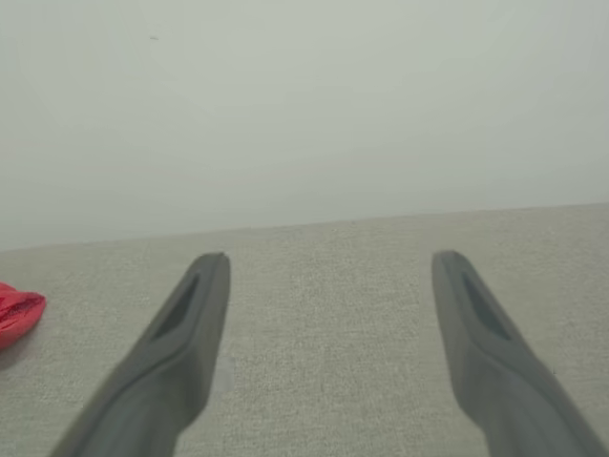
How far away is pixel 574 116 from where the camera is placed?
24.27 inches

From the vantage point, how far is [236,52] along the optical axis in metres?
0.573

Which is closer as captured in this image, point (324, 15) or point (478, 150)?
point (324, 15)

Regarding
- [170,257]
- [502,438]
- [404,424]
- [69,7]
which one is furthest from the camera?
[69,7]

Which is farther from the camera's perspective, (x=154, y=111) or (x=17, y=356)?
(x=154, y=111)

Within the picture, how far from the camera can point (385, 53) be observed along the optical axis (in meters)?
0.578

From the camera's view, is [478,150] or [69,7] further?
[478,150]

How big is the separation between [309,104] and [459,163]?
20.3 centimetres

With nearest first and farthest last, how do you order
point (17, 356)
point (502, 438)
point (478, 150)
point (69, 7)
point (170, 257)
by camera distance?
point (502, 438) < point (17, 356) < point (170, 257) < point (69, 7) < point (478, 150)

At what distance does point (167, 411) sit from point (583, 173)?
701 mm

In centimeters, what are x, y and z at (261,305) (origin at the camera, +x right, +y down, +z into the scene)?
(-2.9, 5.3, 35.9)

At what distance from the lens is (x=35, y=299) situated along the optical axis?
0.384 metres

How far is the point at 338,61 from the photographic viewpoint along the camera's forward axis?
58.0 cm

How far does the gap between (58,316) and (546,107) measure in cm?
56.8

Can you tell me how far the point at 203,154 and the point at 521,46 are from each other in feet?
1.294

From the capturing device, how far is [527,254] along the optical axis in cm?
39.5

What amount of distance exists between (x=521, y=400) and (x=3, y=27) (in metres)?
0.641

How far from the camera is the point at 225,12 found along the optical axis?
55.5 cm

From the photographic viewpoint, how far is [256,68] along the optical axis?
1.908 feet

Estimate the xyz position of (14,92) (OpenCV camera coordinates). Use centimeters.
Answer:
(-31.7, -14.9, 58.5)

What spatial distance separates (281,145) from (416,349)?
0.373m

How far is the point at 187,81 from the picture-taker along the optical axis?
0.585 meters

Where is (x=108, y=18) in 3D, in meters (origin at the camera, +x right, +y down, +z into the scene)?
(-0.205, -0.221, 0.554)
